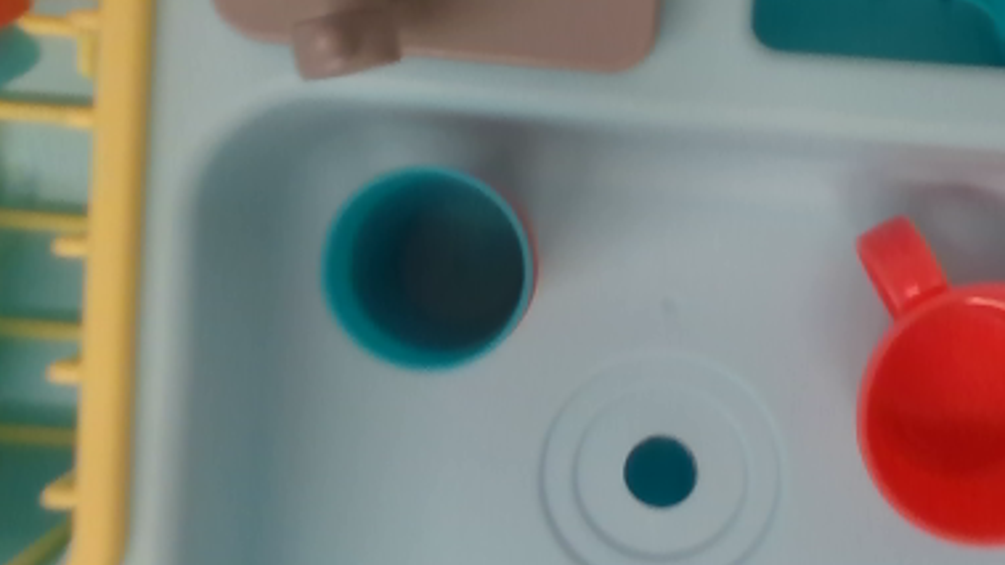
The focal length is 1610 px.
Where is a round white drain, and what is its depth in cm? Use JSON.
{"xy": [661, 465], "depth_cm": 39.8}
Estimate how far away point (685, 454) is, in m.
0.399
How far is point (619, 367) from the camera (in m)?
0.394
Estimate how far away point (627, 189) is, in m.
0.390
